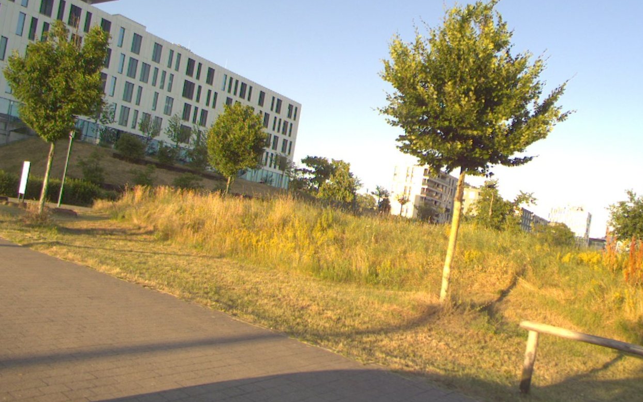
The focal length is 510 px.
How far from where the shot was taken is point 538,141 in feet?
26.7

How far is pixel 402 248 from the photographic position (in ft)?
42.9

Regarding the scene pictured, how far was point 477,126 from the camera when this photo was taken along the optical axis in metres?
7.75

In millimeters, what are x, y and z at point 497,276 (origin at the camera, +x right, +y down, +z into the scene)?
(3869, 1591, 10773)

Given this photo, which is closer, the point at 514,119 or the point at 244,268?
the point at 514,119

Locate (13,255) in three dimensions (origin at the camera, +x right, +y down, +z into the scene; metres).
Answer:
(-5.41, 0.95, 9.91)

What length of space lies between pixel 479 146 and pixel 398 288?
368 cm

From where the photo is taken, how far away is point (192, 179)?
51393 millimetres

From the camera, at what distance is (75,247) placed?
1200 centimetres

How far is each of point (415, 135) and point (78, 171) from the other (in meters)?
43.8

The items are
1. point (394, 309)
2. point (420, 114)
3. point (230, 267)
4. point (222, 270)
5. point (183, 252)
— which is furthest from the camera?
point (183, 252)

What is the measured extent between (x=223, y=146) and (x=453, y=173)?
49.4ft

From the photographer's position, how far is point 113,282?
831 centimetres

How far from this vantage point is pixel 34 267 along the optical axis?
886 cm

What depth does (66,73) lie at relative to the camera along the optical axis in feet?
49.2

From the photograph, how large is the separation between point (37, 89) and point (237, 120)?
9.51 metres

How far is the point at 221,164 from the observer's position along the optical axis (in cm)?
2335

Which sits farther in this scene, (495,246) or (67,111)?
(67,111)

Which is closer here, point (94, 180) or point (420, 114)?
point (420, 114)

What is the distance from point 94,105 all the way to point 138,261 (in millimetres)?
5936

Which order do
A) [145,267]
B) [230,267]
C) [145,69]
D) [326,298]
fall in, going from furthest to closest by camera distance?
[145,69]
[230,267]
[145,267]
[326,298]

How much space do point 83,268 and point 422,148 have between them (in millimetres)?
6147

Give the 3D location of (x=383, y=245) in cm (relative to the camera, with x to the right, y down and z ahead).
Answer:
(176, 119, 1411)
